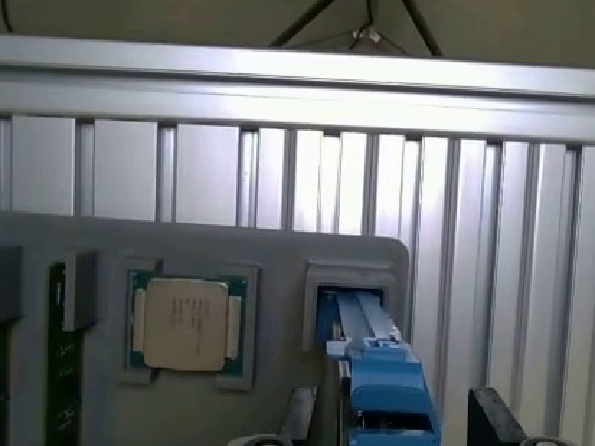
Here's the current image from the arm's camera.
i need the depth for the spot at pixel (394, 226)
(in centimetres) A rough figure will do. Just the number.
27
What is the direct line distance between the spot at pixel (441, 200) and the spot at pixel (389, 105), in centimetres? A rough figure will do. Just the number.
5
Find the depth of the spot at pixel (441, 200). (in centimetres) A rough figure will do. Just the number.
27
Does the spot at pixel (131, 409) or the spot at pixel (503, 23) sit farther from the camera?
spot at pixel (503, 23)
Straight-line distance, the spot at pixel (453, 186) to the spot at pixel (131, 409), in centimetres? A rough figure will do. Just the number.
19
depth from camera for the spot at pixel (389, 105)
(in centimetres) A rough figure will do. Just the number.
27
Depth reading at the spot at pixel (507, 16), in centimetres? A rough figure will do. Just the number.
108
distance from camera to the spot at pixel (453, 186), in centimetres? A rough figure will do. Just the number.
27
